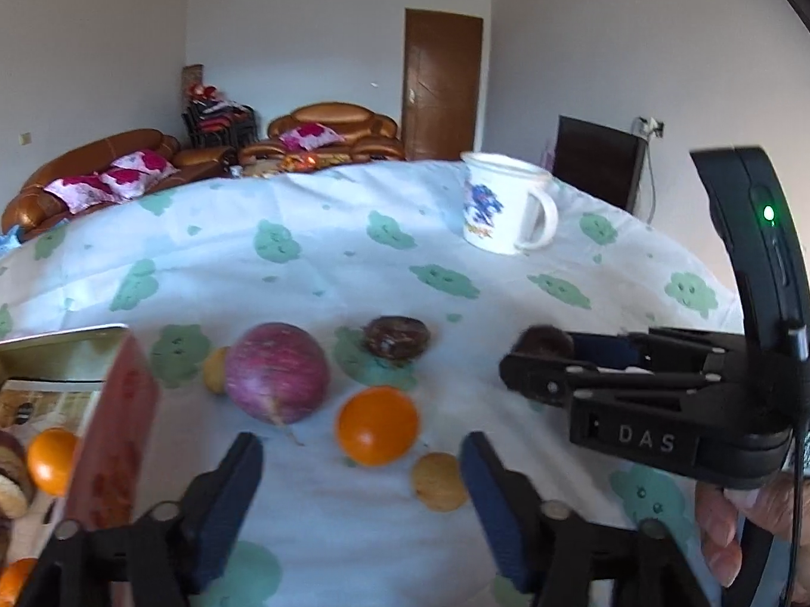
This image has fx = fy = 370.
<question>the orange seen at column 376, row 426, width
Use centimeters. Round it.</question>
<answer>approximately 4cm</answer>
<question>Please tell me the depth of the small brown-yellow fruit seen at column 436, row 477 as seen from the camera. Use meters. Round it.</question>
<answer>approximately 0.14m</answer>
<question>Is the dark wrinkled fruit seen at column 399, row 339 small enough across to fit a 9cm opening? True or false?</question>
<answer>true</answer>
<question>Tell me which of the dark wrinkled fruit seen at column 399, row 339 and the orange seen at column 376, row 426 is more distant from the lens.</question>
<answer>the dark wrinkled fruit</answer>
